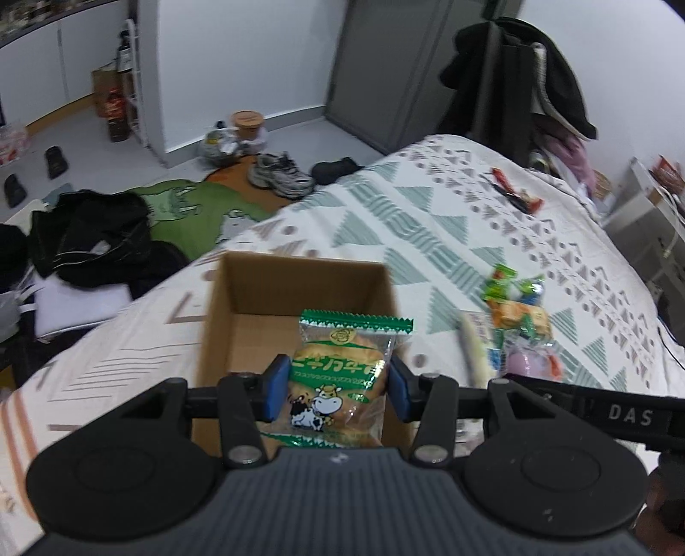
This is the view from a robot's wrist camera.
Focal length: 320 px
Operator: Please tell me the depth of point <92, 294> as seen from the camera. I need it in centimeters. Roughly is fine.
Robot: About 63 centimeters
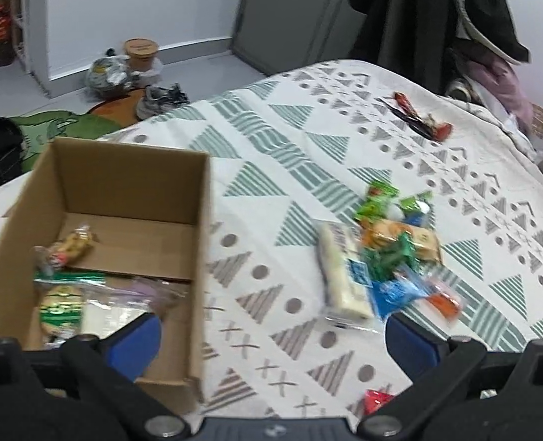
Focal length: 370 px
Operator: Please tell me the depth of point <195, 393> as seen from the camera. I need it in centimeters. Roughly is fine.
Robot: About 21 centimeters
